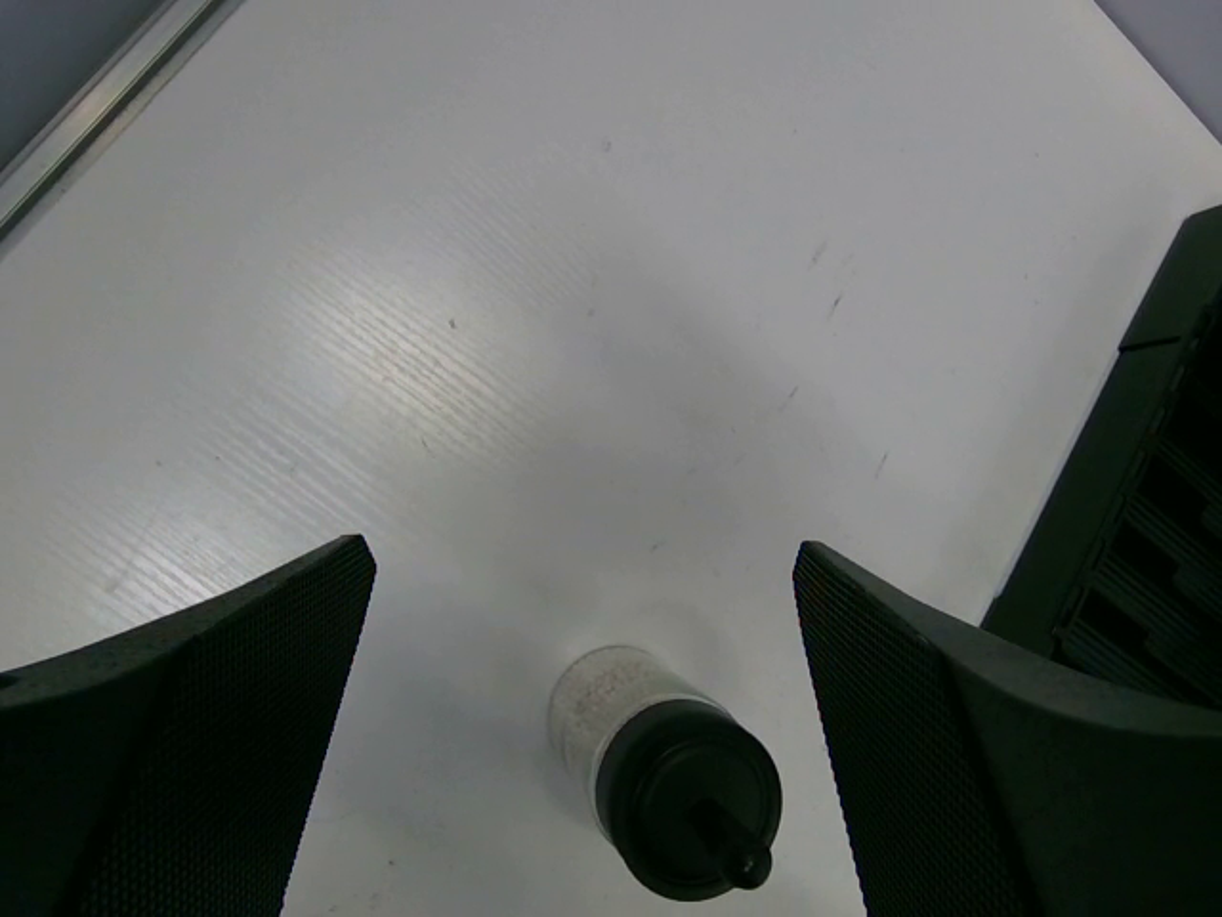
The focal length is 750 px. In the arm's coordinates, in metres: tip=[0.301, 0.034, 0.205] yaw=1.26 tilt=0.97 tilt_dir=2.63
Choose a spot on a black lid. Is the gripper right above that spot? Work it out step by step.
Black lid: at (690, 784)
Going straight down, the gripper lands at: (477, 528)
Offset right in the picture: about 0.060 m
Offset up in the picture: about -0.082 m
Picture right, in the arm's axes = (cos(yaw), sin(yaw)) = (cos(1.26), sin(1.26)) = (0.306, 0.952)
Picture up, in the arm's axes = (-sin(yaw), cos(yaw)) = (-0.952, 0.306)
Move = offset right * picture right + offset up * picture up = 0.060 * (0.306, 0.952) + (-0.082) * (-0.952, 0.306) = (0.096, 0.032) m
Goal = tip + move = (0.301, 0.034) + (0.096, 0.032) = (0.397, 0.066) m
Length of the move = sqrt(0.096^2 + 0.032^2) = 0.101 m
Lined up (within 0.02 m)? 0.101 >= 0.02, so no
